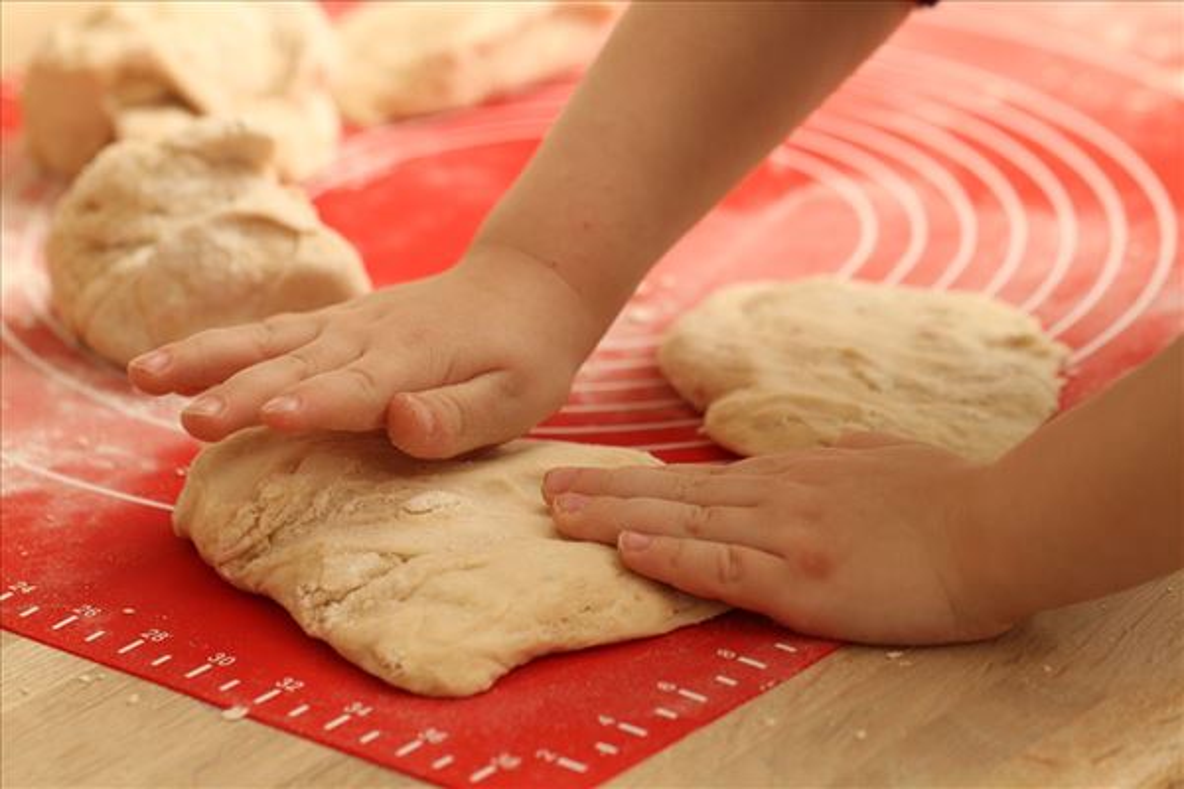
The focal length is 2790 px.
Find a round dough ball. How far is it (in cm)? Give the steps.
Position in the image: (861, 365)
Edge pixels: (660, 358), (1058, 377)
Apparent size = √((1058 − 660)² + (377 − 358)²) = 398 px
Real size ≈ 10.8 cm
Depth = focal length × real size ÷ apparent size = 2790 × 10.8 ÷ 398 = 75.7 cm
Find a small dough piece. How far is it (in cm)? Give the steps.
Position in the image: (419, 555)
Edge pixels: (182, 500), (715, 614)
Apparent size = √((715 − 182)² + (614 − 500)²) = 545 px
Real size ≈ 12.3 cm
Depth = focal length × real size ÷ apparent size = 2790 × 12.3 ÷ 545 = 63.0 cm
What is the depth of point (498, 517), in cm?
64.5
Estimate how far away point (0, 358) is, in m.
0.800
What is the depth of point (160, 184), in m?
0.813
